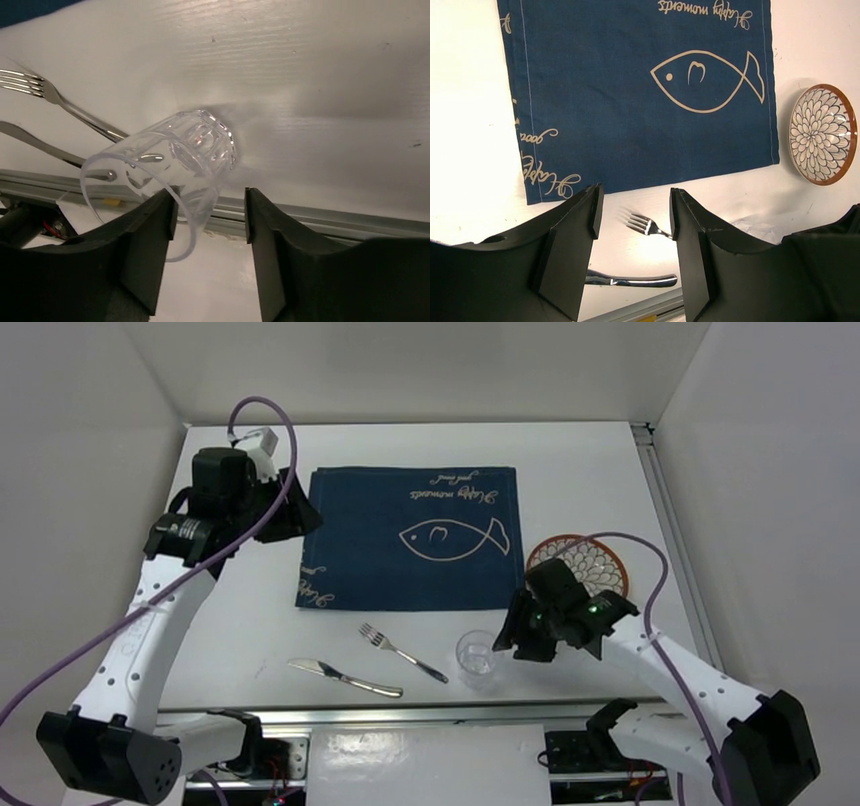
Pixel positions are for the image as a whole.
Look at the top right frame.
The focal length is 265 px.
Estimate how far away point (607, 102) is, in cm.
38.9
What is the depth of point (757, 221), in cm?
51.3
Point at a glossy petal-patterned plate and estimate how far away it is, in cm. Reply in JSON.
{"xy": [823, 134], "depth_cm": 56.6}
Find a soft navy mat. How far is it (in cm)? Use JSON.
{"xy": [632, 100], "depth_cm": 40.4}
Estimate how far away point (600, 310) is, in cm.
39.8
